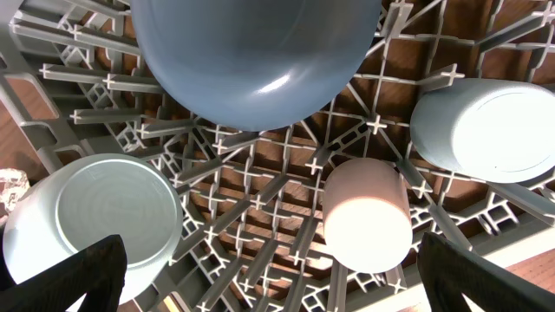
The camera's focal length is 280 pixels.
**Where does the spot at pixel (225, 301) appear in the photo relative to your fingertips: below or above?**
below

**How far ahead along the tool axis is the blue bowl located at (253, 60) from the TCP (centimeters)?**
roughly 12.3 cm

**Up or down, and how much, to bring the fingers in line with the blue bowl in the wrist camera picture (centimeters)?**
up 5.1 cm

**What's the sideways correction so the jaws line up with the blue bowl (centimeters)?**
left 1.5 cm

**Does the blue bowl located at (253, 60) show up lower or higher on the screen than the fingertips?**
higher

